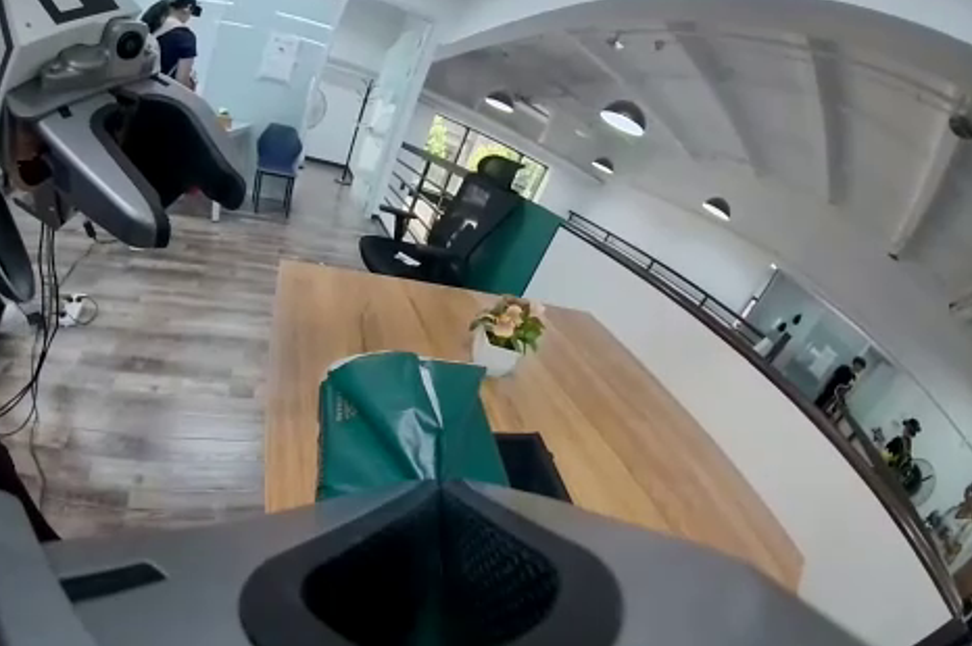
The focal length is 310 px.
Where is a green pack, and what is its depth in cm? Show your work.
Pixel: (382, 421)
Edge pixels: (319, 429), (485, 413)
Span in pixels = √((485 - 319)² + (429 - 413)²) = 167 px
Actual span ≈ 7.3 cm
Depth = focal length · actual span / span in pixels = 310 · 7.3 / 167 = 13.6 cm
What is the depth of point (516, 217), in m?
1.572
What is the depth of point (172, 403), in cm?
96.1
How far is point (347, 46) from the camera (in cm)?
378.2
